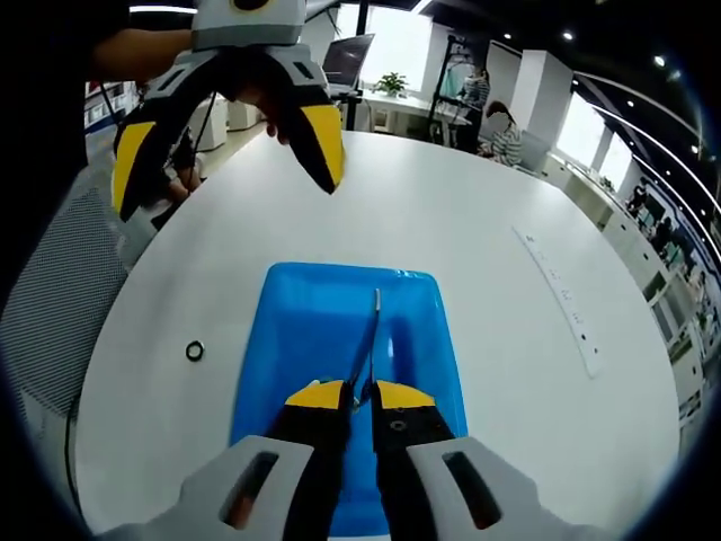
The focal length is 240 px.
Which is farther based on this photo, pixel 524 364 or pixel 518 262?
pixel 518 262

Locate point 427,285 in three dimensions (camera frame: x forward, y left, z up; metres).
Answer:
(0.173, -0.049, -0.007)

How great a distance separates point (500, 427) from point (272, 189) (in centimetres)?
41.5

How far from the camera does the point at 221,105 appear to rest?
2268mm

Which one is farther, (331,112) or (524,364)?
(524,364)

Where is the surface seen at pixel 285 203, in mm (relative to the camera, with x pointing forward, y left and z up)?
(315, 108, 102)

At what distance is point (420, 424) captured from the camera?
69mm

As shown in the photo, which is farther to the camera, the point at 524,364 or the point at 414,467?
the point at 524,364

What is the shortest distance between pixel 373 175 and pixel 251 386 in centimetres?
39.6

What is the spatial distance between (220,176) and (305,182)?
0.588 ft

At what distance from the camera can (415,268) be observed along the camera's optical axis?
25.6 cm

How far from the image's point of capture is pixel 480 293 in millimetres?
243

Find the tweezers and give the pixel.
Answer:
[368,337]

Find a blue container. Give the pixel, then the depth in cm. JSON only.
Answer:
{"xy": [303, 328], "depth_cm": 18.8}

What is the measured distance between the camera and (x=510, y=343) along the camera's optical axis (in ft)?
0.663

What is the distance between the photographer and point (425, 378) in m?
0.153

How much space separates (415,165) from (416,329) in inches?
16.89

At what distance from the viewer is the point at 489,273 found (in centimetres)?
26.9

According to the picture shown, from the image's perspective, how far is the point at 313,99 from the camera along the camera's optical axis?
98 mm
